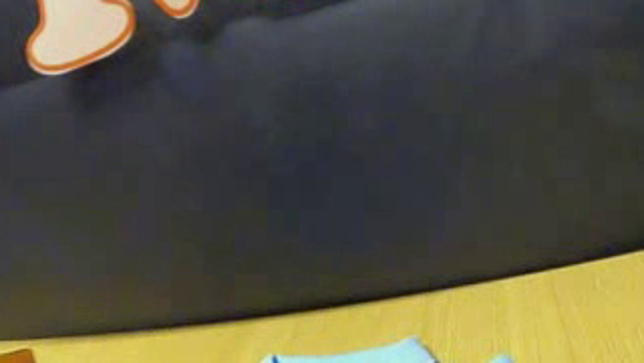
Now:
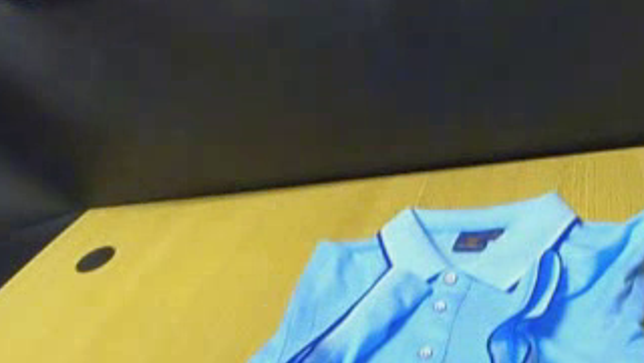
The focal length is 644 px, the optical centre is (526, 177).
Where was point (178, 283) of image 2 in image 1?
out of view
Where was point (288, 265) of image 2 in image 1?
out of view
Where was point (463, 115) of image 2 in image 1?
[317, 253]
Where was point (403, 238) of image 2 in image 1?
out of view
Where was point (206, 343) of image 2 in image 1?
out of view
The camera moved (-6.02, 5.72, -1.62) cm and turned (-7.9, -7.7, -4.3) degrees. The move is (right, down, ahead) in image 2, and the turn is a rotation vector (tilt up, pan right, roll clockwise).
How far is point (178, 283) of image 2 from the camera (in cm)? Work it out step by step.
Same point in image 1: out of view, so can't triangulate
Estimated depth ≈ 55.4 cm
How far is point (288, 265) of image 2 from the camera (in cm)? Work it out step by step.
Same point in image 1: out of view, so can't triangulate
Estimated depth ≈ 55.8 cm
